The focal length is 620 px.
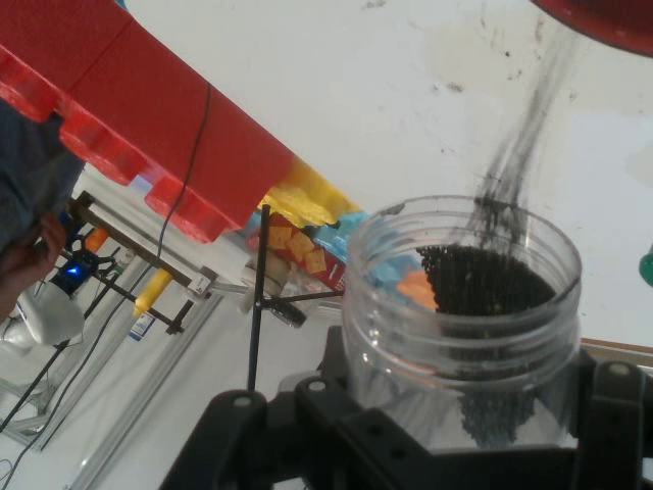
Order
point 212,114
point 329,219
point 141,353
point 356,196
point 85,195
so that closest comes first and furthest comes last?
point 356,196 < point 212,114 < point 329,219 < point 85,195 < point 141,353

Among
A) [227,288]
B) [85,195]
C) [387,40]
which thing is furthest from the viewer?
[227,288]

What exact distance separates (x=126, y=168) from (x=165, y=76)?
0.14 meters

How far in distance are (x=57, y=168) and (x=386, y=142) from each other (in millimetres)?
723

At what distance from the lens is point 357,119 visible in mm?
539

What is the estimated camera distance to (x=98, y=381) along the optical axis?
2.99 meters

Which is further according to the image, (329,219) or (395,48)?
(329,219)

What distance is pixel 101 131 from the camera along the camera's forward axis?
0.84m

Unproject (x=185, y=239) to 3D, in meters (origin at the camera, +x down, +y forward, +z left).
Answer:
(-0.010, 1.647, 0.384)

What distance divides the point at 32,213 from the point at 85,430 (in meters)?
2.07

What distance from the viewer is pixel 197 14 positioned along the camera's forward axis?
21.32 inches

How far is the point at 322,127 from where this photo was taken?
23.20 inches

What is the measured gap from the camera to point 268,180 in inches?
35.90

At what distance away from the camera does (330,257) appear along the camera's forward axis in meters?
1.15

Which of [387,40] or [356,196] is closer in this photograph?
[387,40]

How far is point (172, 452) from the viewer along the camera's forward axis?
224.8 cm

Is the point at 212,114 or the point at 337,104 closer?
the point at 337,104

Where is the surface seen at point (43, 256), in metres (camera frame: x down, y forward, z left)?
(0.024, 1.116, 0.512)

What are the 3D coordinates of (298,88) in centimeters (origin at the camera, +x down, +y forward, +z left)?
(-13.8, 54.9, 2.7)

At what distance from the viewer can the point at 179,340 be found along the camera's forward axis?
2539 mm

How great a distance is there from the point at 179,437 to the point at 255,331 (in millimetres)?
1387

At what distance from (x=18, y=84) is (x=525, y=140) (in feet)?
2.22

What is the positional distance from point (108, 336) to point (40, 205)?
2.01m
